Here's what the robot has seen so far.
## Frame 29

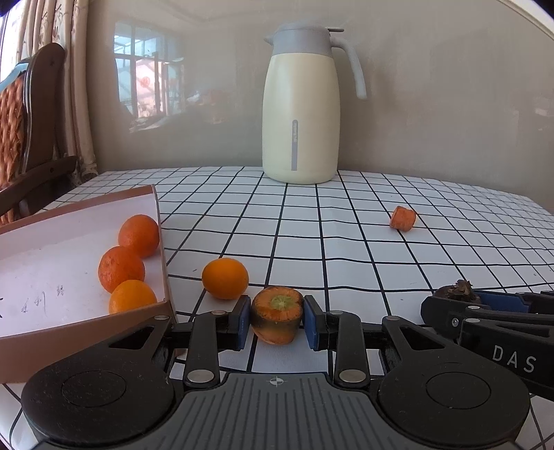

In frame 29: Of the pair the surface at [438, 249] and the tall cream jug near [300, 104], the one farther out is the tall cream jug near [300, 104].
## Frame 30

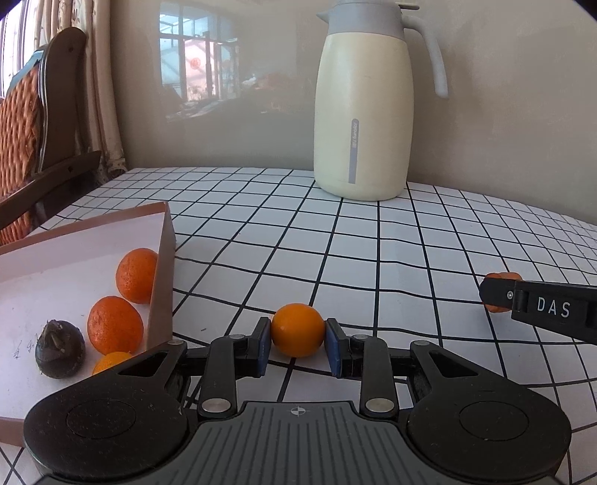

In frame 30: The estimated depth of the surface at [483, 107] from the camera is thirteen inches.
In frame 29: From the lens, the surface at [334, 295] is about seven inches away.
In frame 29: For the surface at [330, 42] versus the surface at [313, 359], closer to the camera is the surface at [313, 359].
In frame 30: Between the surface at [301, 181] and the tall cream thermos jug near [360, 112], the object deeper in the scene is the surface at [301, 181].
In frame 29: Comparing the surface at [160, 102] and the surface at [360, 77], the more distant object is the surface at [160, 102].
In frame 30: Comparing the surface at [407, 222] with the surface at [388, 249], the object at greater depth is the surface at [407, 222].
